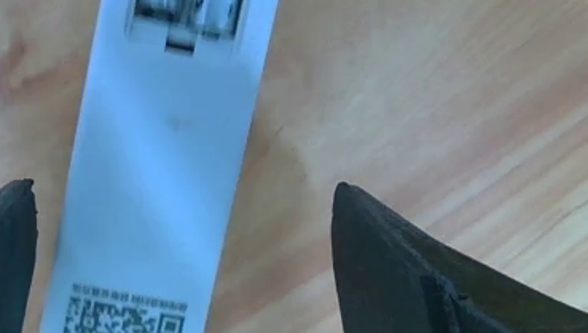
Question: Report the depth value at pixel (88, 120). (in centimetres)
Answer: I'd estimate 13.5cm.

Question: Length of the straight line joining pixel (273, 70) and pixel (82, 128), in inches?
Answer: Somewhere around 1.9in.

